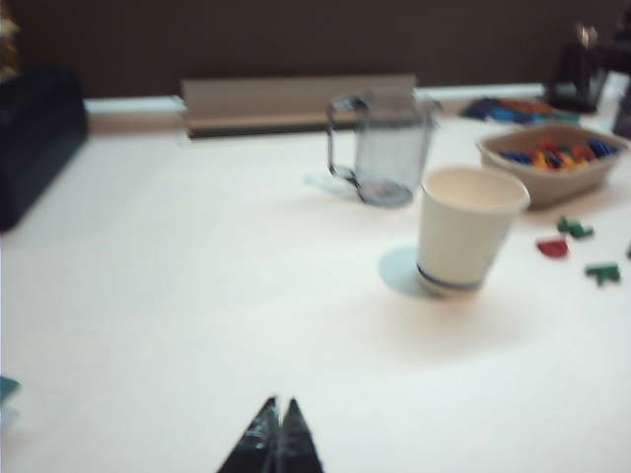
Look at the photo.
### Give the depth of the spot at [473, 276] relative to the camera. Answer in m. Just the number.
0.327

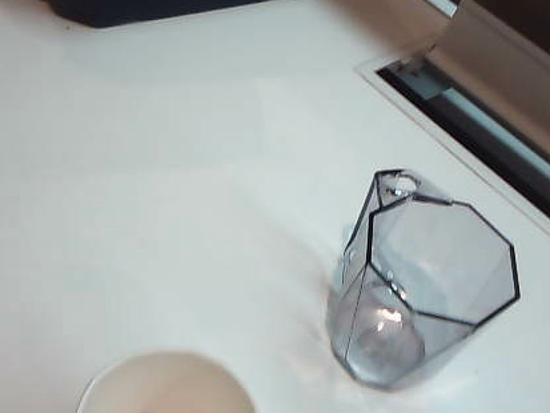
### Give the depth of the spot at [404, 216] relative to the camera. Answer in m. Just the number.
0.327

